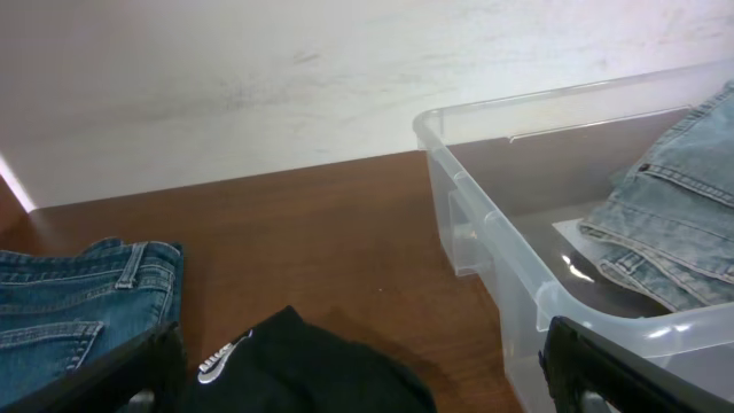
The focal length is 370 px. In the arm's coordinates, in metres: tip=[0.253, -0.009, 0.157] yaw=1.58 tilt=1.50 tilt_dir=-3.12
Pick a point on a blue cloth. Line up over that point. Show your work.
Blue cloth: pixel (83, 302)
Where the gripper would land: below the picture
Error right in the picture ≈ -0.274 m
Error up in the picture ≈ 0.178 m
Picture right, in the arm's axes = (cos(yaw), sin(yaw)) = (cos(1.58), sin(1.58)) = (-0.009, 1.000)
Picture up, in the arm's axes = (-sin(yaw), cos(yaw)) = (-1.000, -0.009)
Move = error right × picture right + error up × picture up = -0.274 × (-0.009, 1.000) + 0.178 × (-1.000, -0.009) = (-0.176, -0.276) m
New position = tip + move = (0.253, -0.009) + (-0.176, -0.276) = (0.077, -0.285) m
Length of the move = √((-0.176)² + (-0.276)²) = 0.327 m
Lined up before moving (within 0.02 m)? 0.327 ≥ 0.02, so no
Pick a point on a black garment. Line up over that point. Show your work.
Black garment: pixel (294, 371)
Where the gripper would land: below the picture
Error right in the picture ≈ -0.064 m
Error up in the picture ≈ 0.088 m
Picture right, in the arm's axes = (cos(yaw), sin(yaw)) = (cos(1.58), sin(1.58)) = (-0.009, 1.000)
Picture up, in the arm's axes = (-sin(yaw), cos(yaw)) = (-1.000, -0.009)
Move = error right × picture right + error up × picture up = -0.064 × (-0.009, 1.000) + 0.088 × (-1.000, -0.009) = (-0.087, -0.065) m
New position = tip + move = (0.253, -0.009) + (-0.087, -0.065) = (0.166, -0.074) m
Length of the move = √((-0.087)² + (-0.065)²) = 0.109 m
Lined up before moving (within 0.02 m)? 0.109 ≥ 0.02, so no
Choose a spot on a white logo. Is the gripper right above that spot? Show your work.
White logo: pixel (212, 366)
Where the gripper would land: below the picture
Error right in the picture ≈ -0.113 m
Error up in the picture ≈ 0.086 m
Picture right, in the arm's axes = (cos(yaw), sin(yaw)) = (cos(1.58), sin(1.58)) = (-0.009, 1.000)
Picture up, in the arm's axes = (-sin(yaw), cos(yaw)) = (-1.000, -0.009)
Move = error right × picture right + error up × picture up = -0.113 × (-0.009, 1.000) + 0.086 × (-1.000, -0.009) = (-0.085, -0.114) m
New position = tip + move = (0.253, -0.009) + (-0.085, -0.114) = (0.168, -0.123) m
Length of the move = √((-0.085)² + (-0.114)²) = 0.142 m
Lined up (within 0.02 m)? 0.142 ≥ 0.02, so no
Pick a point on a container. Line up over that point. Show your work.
Container: pixel (525, 153)
Where the gripper would land: below the picture
Error right in the picture ≈ 0.146 m
Error up in the picture ≈ 0.277 m
Picture right, in the arm's axes = (cos(yaw), sin(yaw)) = (cos(1.58), sin(1.58)) = (-0.009, 1.000)
Picture up, in the arm's axes = (-sin(yaw), cos(yaw)) = (-1.000, -0.009)
Move = error right × picture right + error up × picture up = 0.146 × (-0.009, 1.000) + 0.277 × (-1.000, -0.009) = (-0.278, 0.144) m
New position = tip + move = (0.253, -0.009) + (-0.278, 0.144) = (-0.025, 0.135) m
Length of the move = √((-0.278)² + 0.144²) = 0.313 m
Lined up before moving (within 0.02 m)? 0.313 ≥ 0.02, so no
